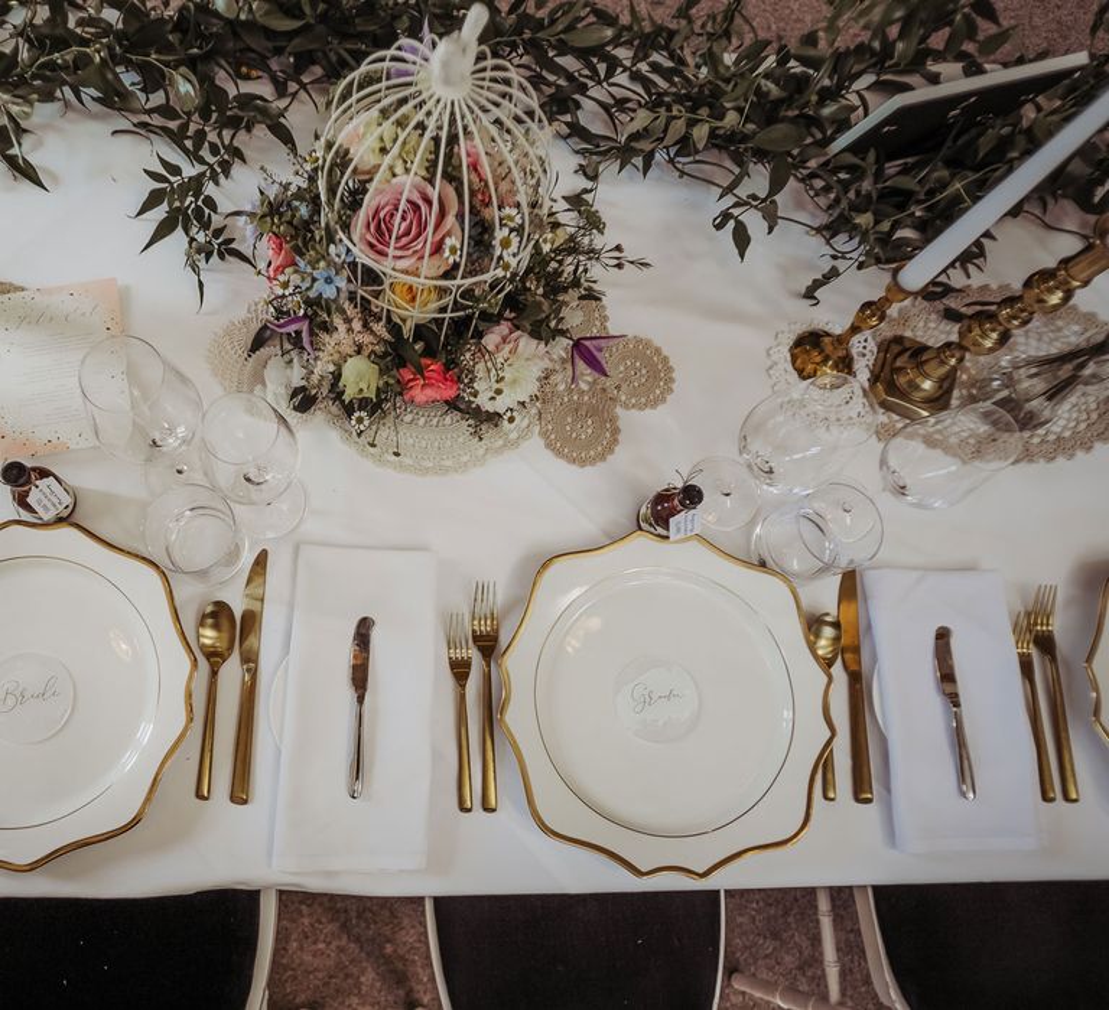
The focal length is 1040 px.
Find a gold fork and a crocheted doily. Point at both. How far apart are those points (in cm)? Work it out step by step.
Gold fork: at (487, 648), depth ≈ 98.4 cm
Crocheted doily: at (455, 432), depth ≈ 103.6 cm
Gap in the image plane ≈ 21.1 cm
Depth gap = 103.6 − 98.4 = 5.2 cm
Distance = √(gap in the image plane² + depth gap²) = √(21.1² + 5.2²) = 21.7 cm
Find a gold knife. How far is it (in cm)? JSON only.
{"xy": [249, 677], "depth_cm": 94.8}
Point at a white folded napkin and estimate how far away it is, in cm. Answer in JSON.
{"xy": [331, 713], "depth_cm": 94.0}
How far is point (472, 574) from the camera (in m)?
1.013
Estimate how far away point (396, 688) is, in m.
0.957
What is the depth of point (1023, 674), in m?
1.041
